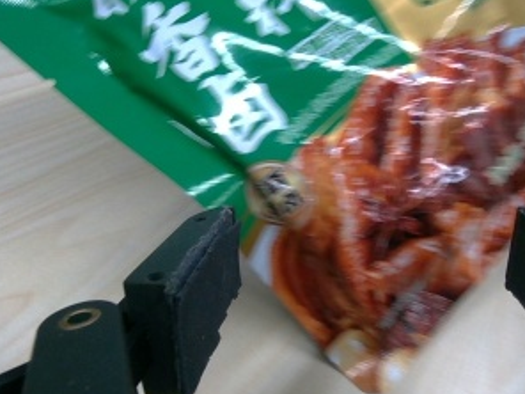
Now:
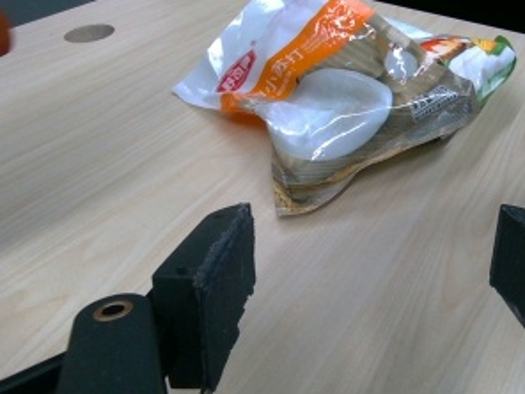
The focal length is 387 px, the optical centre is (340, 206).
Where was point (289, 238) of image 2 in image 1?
hidden
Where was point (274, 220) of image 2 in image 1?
hidden
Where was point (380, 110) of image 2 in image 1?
hidden
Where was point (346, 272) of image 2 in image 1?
hidden
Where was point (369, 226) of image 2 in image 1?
hidden
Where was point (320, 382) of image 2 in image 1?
out of view
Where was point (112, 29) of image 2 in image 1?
out of view
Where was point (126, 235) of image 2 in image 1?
[118, 221]
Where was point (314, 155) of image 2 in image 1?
hidden
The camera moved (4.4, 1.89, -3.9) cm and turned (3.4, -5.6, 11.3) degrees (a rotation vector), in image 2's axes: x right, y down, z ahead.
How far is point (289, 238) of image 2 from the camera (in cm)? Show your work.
Same point in image 1: hidden, so can't triangulate
Depth ≈ 22.1 cm
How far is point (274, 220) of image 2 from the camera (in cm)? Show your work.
Same point in image 1: hidden, so can't triangulate
Depth ≈ 23.1 cm
